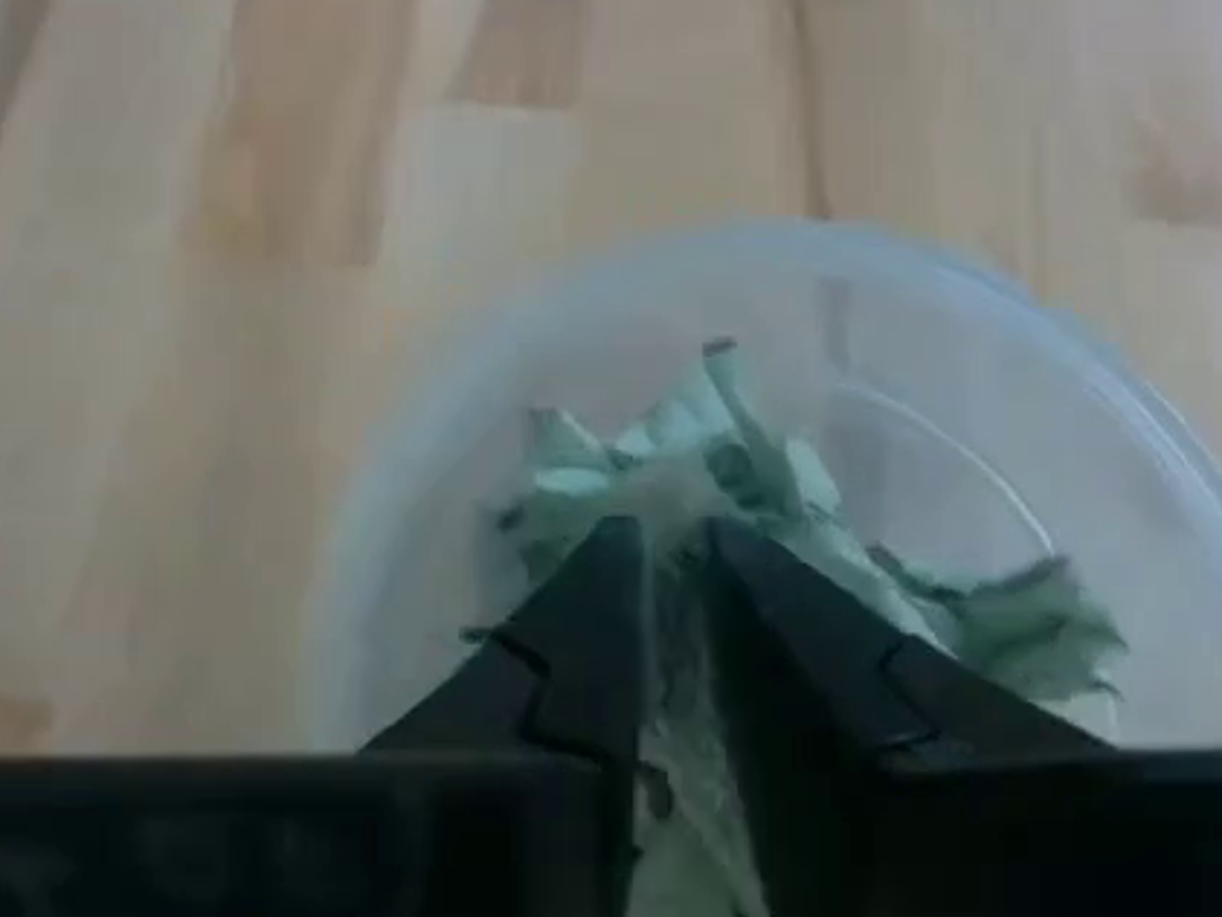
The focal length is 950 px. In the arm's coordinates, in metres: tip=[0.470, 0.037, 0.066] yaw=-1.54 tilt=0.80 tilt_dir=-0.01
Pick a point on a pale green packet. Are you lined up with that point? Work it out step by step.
Pale green packet: pixel (680, 744)
Spot straight below the gripper: (643, 678)
Offset right in the picture ≈ -0.002 m
Offset up in the picture ≈ -0.019 m
Picture right, in the arm's axes = (cos(yaw), sin(yaw)) = (cos(-1.54), sin(-1.54)) = (0.031, -1.000)
Picture up, in the arm's axes = (-sin(yaw), cos(yaw)) = (1.000, 0.031)
Move = offset right * picture right + offset up * picture up = -0.002 * (0.031, -1.000) + (-0.019) * (1.000, 0.031) = (-0.019, 0.001) m
New position = tip + move = (0.470, 0.037) + (-0.019, 0.001) = (0.451, 0.038) m
Distance to move = sqrt((-0.019)^2 + 0.001^2) = 0.019 m
Lined up (within 0.02 m)? 0.019 < 0.02, so yes
